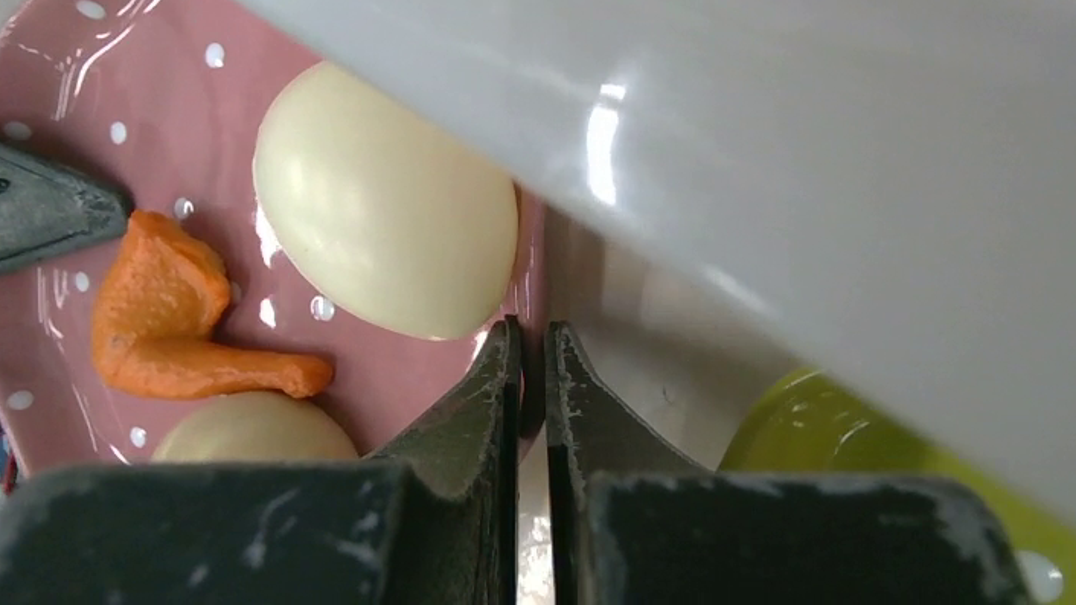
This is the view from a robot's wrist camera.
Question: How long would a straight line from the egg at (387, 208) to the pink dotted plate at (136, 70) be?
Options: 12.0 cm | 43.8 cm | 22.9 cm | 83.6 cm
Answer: 12.0 cm

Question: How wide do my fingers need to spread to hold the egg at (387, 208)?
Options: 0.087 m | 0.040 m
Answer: 0.040 m

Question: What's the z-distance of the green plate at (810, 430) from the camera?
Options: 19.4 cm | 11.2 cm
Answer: 11.2 cm

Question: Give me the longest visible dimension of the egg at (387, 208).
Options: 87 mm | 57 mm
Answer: 57 mm

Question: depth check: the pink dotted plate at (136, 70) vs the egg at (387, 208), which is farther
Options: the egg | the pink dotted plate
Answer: the pink dotted plate

